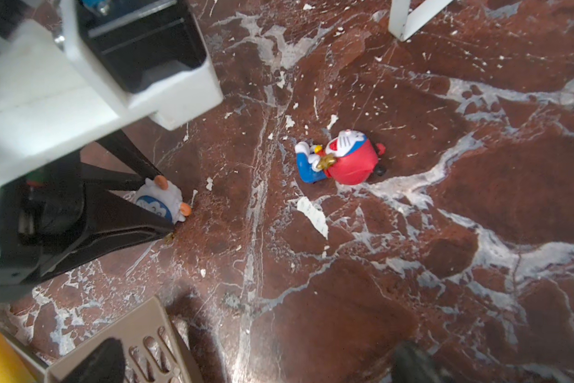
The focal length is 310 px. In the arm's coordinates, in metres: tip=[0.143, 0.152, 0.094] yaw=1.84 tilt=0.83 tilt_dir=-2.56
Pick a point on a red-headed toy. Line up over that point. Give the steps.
Red-headed toy: at (346, 161)
Where the gripper would land: (301, 320)
Gap right in the picture ~ 0.032 m
Gap up in the picture ~ 0.076 m
Picture right, in the arm's axes = (cos(yaw), sin(yaw)) = (cos(1.84), sin(1.84)) = (-0.266, 0.964)
Picture up, in the arm's axes = (-sin(yaw), cos(yaw)) = (-0.964, -0.266)
Move = gap right * picture right + gap up * picture up = 0.032 * (-0.266, 0.964) + 0.076 * (-0.964, -0.266) = (-0.082, 0.011) m
Target = tip + move = (0.143, 0.152) + (-0.082, 0.011) = (0.061, 0.163) m
Length of the move = sqrt((-0.082)**2 + 0.011**2) = 0.083 m
Lined up before moving (within 0.02 m)? 0.083 >= 0.02, so no
